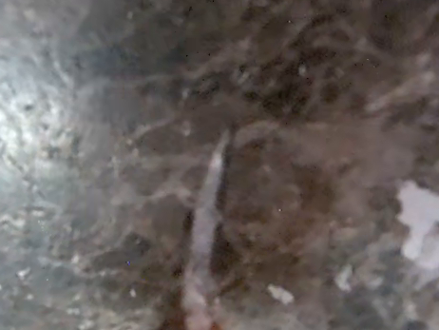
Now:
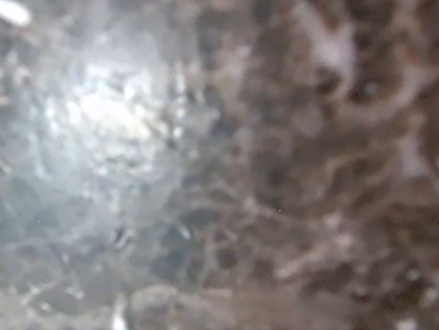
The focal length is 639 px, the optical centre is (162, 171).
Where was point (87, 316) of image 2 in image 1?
[188, 154]
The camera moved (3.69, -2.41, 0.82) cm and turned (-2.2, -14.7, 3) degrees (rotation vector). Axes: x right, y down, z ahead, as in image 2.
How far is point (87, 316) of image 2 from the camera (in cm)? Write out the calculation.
In image 1: (188, 154)
Lens distortion: small, but non-square pixels can throw off triangulation
Estimated depth ≈ 8.2 cm
